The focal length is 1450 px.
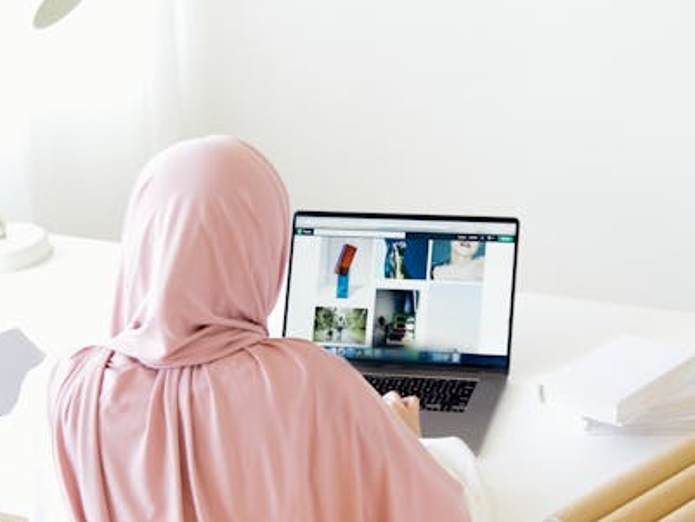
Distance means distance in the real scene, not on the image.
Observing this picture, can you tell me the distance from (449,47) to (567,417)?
1.61 meters

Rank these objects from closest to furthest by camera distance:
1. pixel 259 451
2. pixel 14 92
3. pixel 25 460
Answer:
1. pixel 259 451
2. pixel 25 460
3. pixel 14 92

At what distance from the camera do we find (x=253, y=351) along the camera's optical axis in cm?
165

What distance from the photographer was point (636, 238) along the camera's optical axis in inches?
138

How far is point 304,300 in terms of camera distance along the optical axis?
2.27 meters

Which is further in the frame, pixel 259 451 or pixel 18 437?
pixel 18 437

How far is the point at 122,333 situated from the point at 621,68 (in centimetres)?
195

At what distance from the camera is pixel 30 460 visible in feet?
6.55

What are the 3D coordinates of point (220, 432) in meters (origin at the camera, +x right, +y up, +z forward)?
(-0.14, -0.19, 1.60)

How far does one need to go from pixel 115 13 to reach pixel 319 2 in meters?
0.50

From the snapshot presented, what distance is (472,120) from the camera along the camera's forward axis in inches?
140

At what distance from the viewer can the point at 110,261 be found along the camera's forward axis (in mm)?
2673

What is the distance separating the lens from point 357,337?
2.26 meters

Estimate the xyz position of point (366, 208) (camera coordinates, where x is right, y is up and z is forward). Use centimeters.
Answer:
(5, 14, 381)

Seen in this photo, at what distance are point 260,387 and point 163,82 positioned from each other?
2.30 meters

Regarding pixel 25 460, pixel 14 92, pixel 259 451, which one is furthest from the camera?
pixel 14 92

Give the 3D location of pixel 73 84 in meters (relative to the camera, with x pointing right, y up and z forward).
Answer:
(-0.66, 0.43, 3.58)

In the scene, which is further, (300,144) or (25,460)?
(300,144)

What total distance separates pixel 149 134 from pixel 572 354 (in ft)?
5.98

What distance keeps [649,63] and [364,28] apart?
28.1 inches

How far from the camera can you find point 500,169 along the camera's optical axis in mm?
3593

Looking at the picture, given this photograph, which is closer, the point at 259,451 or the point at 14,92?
the point at 259,451

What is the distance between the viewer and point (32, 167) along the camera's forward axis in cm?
350
